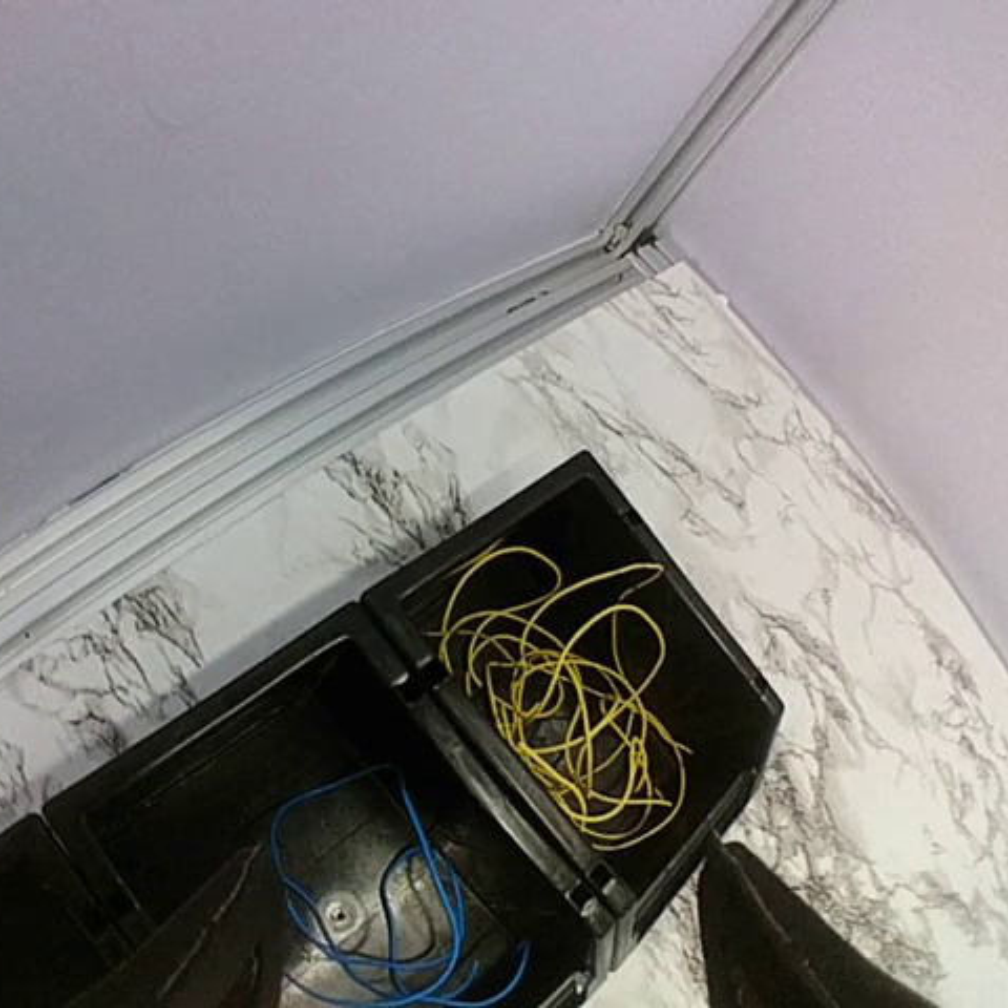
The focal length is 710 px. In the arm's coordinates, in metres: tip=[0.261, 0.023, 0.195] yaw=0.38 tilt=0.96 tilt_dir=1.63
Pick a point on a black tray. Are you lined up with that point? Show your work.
Black tray: at (3, 933)
Spot straight below the gripper: (299, 858)
Error right in the image: about -0.097 m
Error up in the image: about -0.031 m
Image right, in the arm's axes = (cos(yaw), sin(yaw)) = (cos(0.38), sin(0.38)) = (0.929, 0.371)
Image up, in the arm's axes = (-sin(yaw), cos(yaw)) = (-0.371, 0.929)
Move = error right * image right + error up * image up = -0.097 * (0.929, 0.371) + (-0.031) * (-0.371, 0.929) = (-0.079, -0.065) m
Target = tip + move = (0.261, 0.023) + (-0.079, -0.065) = (0.182, -0.042) m
Distance to move = sqrt((-0.079)^2 + (-0.065)^2) = 0.102 m
Lined up (within 0.02 m)? 0.102 >= 0.02, so no
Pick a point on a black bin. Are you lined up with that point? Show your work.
Black bin: at (712, 698)
Spot straight below the gripper: (299, 858)
Error right in the image: about 0.165 m
Error up in the image: about 0.066 m
Image right, in the arm's axes = (cos(yaw), sin(yaw)) = (cos(0.38), sin(0.38)) = (0.929, 0.371)
Image up, in the arm's axes = (-sin(yaw), cos(yaw)) = (-0.371, 0.929)
Move = error right * image right + error up * image up = 0.165 * (0.929, 0.371) + 0.066 * (-0.371, 0.929) = (0.129, 0.123) m
Target = tip + move = (0.261, 0.023) + (0.129, 0.123) = (0.390, 0.146) m
Distance to move = sqrt(0.129^2 + 0.123^2) = 0.178 m
Lined up (within 0.02 m)? 0.178 >= 0.02, so no
